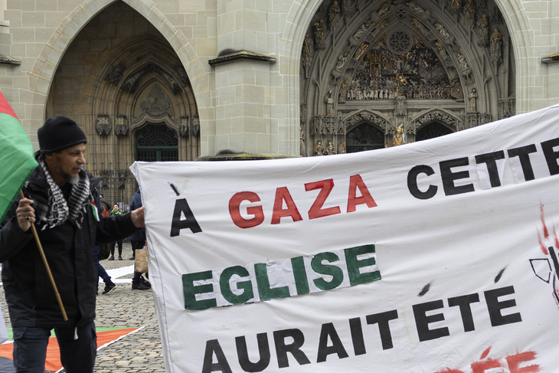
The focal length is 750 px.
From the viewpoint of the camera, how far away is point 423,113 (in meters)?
22.3

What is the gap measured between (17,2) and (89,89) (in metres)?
3.21

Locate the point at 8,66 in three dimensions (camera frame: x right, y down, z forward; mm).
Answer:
(-7092, -3153, 20565)

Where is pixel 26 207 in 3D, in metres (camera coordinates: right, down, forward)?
(-1.15, 0.10, 3.55)

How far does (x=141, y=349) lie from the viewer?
7.14 metres

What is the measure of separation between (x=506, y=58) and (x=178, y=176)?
60.8ft

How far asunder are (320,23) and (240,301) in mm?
18564

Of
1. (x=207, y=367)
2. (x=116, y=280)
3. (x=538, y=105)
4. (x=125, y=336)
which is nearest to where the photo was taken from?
(x=207, y=367)

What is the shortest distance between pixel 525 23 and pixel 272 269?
54.3 ft

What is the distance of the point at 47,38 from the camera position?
2075 centimetres

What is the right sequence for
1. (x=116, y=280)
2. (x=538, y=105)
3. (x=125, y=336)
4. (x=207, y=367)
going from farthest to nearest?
(x=538, y=105) → (x=116, y=280) → (x=125, y=336) → (x=207, y=367)

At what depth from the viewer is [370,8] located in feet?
72.0

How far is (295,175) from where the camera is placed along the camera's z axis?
4012 millimetres

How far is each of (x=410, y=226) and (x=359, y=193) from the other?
0.32m

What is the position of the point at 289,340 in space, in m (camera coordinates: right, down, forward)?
(0.05, 0.78, 3.78)

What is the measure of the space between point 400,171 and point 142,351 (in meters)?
3.91

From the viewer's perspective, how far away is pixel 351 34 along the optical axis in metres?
22.2

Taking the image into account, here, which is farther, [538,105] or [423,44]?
[423,44]

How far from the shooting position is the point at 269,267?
153 inches

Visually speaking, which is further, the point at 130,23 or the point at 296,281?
the point at 130,23

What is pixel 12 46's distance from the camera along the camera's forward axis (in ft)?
68.1

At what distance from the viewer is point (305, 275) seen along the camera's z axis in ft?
12.8
